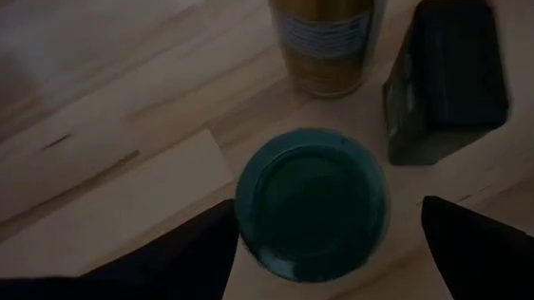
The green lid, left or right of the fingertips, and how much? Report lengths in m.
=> 0.008 m to the left.
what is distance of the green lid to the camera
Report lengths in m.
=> 0.091 m.
